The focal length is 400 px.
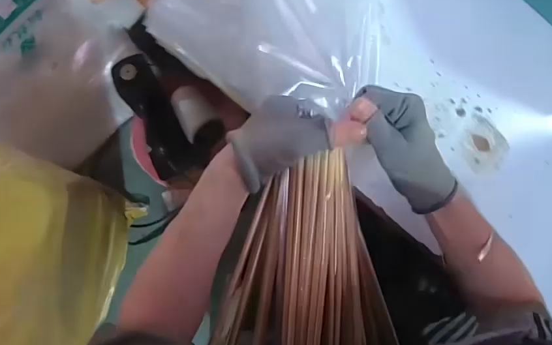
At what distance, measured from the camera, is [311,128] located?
309 millimetres

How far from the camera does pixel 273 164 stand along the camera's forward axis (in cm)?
31.8

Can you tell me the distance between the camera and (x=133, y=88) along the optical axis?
63.4 centimetres

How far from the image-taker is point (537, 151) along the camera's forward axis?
466mm

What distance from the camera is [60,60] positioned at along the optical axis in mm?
783

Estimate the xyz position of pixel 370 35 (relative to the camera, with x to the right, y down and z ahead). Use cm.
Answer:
(10.3, -14.6, 40.6)

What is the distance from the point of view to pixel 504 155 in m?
0.459

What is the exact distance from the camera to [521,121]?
0.468 m

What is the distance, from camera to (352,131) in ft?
1.033

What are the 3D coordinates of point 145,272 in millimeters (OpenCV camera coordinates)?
(-110, 88, 323)

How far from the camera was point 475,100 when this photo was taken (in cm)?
46.3

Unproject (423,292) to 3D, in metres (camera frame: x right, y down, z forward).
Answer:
(0.186, 0.162, 0.477)
